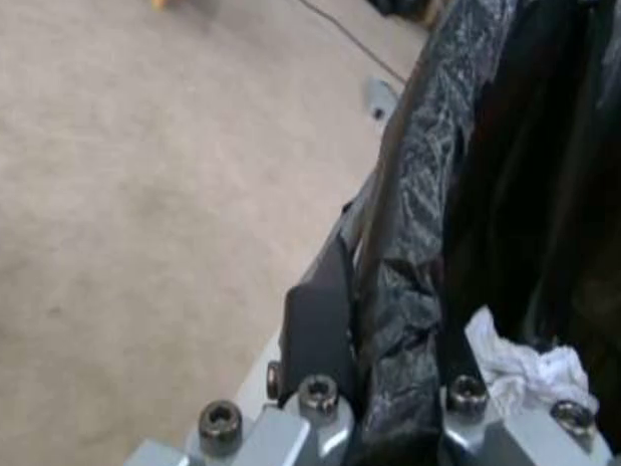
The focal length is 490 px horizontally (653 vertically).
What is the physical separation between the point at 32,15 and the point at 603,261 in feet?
3.491

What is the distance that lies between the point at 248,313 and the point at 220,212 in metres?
0.189

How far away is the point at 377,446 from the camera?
0.295ft

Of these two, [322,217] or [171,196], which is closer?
[171,196]

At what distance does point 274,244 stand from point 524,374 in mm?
760

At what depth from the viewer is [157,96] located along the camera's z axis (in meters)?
1.043

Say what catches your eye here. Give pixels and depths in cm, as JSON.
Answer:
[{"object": "liner", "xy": [616, 148], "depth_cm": 18.1}]

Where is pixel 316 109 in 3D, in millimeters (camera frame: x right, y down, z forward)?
(20, -283, 1531)

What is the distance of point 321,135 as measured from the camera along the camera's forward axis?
1429 millimetres

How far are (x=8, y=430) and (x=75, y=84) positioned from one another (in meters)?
0.564

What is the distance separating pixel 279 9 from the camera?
77.07 inches

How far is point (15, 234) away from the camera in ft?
2.087

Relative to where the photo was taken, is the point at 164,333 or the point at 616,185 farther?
the point at 164,333

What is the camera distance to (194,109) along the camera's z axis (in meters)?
1.097

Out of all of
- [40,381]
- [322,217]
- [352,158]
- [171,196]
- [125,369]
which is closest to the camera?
[40,381]

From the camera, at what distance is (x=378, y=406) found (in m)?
0.093

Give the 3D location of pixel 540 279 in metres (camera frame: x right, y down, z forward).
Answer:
(0.099, 0.015, 0.207)

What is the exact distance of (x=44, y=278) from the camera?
0.620 meters
